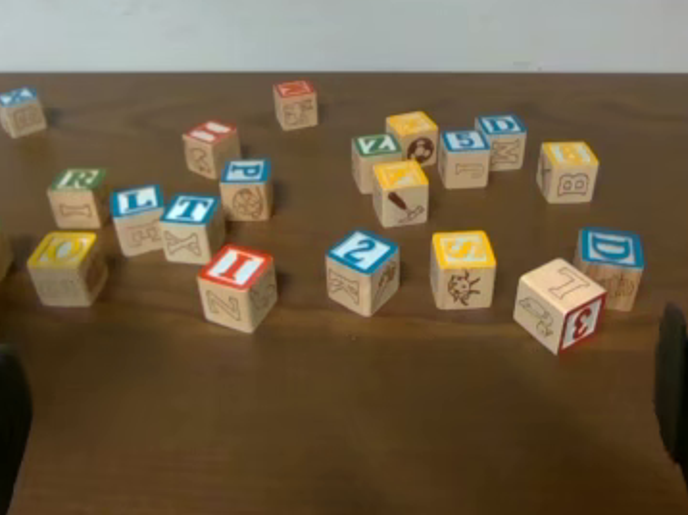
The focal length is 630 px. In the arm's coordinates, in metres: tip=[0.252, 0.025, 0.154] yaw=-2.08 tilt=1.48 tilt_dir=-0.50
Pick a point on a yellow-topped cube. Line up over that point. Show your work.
Yellow-topped cube: pixel (462, 260)
Spot straight below the gripper: below the picture
Error right in the picture ≈ 0.055 m
Error up in the picture ≈ 0.192 m
Picture right, in the arm's axes = (cos(yaw), sin(yaw)) = (cos(-2.08), sin(-2.08)) = (-0.487, -0.873)
Picture up, in the arm's axes = (-sin(yaw), cos(yaw)) = (0.873, -0.487)
Move = error right × picture right + error up × picture up = 0.055 × (-0.487, -0.873) + 0.192 × (0.873, -0.487) = (0.141, -0.142) m
Target = tip + move = (0.252, 0.025) + (0.141, -0.142) = (0.393, -0.117) m
Length of the move = √(0.141² + (-0.142)²) = 0.200 m
Lined up to begin with (within 0.02 m)? 0.200 ≥ 0.02, so no
